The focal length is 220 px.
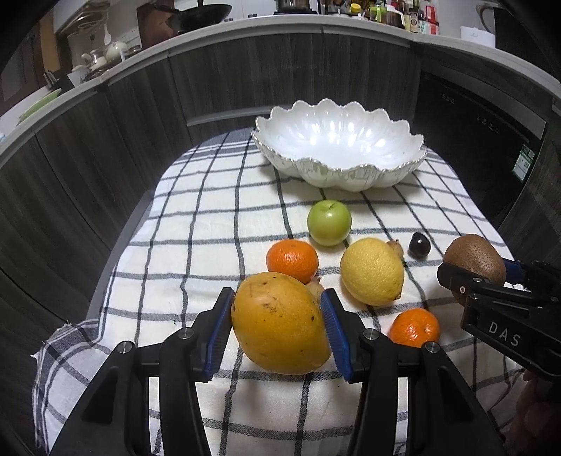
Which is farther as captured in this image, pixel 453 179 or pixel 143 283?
pixel 453 179

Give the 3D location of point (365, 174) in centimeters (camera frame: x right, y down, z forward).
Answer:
(10.0, -7.4, 22.6)

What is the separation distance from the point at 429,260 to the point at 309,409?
205mm

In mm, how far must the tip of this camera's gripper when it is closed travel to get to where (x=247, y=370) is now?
83

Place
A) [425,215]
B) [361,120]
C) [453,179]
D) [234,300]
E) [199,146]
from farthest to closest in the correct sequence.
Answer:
[199,146] > [361,120] > [453,179] > [425,215] > [234,300]

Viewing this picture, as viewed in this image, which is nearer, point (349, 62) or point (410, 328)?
point (410, 328)

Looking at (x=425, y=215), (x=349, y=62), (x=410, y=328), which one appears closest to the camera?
(x=410, y=328)

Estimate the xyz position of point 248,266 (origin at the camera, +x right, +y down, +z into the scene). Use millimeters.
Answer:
(-31, 30, 227)

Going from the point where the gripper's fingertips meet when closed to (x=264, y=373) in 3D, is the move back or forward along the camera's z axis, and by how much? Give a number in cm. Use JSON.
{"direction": "forward", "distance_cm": 2.2}

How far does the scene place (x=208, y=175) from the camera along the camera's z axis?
353 millimetres

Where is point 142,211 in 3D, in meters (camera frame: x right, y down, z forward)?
(-0.771, -0.154, 1.043)

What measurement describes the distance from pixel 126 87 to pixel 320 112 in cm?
87.5

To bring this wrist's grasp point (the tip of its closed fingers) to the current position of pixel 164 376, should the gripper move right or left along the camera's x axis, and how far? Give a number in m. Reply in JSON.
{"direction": "left", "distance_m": 0.035}

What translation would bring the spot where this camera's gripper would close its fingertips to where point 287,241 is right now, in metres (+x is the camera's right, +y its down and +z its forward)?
(0.009, -0.032, 0.070)

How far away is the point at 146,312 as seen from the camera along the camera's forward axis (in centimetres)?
19.3

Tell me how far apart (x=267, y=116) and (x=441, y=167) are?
2.255 ft

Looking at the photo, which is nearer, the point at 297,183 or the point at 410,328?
the point at 410,328

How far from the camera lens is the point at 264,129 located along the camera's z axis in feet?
1.106

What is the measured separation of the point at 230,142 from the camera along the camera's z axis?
1.421 feet

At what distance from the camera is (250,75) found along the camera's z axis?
0.644m

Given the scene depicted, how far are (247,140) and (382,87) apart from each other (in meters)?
0.660

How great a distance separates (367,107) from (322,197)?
71.9cm

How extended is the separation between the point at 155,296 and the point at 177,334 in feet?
0.549

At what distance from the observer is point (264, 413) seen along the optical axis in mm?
129

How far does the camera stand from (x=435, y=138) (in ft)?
1.896

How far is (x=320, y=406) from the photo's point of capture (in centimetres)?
12.9

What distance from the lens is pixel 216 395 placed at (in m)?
0.140
